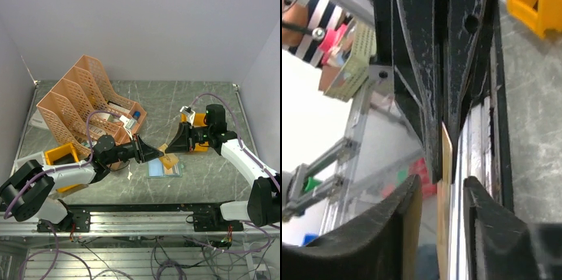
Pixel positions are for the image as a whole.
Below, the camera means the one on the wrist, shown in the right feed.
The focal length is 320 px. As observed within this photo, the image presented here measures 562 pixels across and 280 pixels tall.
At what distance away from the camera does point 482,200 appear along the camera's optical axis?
0.105 metres

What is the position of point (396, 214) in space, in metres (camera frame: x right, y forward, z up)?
(-0.008, 0.099, -0.023)

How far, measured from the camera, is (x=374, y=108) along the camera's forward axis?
100.6 centimetres

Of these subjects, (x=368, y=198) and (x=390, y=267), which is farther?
(x=368, y=198)

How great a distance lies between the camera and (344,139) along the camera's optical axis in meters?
0.934

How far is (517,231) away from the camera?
7.7cm

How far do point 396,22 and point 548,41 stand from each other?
0.361 m

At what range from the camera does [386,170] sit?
0.802 metres

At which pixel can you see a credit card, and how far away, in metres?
(447, 153), 0.156 metres

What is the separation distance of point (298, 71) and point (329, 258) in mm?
2765

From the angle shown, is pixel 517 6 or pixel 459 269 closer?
pixel 459 269

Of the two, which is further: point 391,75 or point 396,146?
point 396,146

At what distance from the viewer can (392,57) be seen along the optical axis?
18.8cm

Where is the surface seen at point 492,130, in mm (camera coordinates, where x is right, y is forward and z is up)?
(109, 483, 15)

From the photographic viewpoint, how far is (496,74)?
0.533 m

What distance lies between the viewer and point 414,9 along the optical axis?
0.150m

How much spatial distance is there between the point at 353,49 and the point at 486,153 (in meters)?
0.687

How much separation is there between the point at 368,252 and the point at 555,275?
0.141 feet
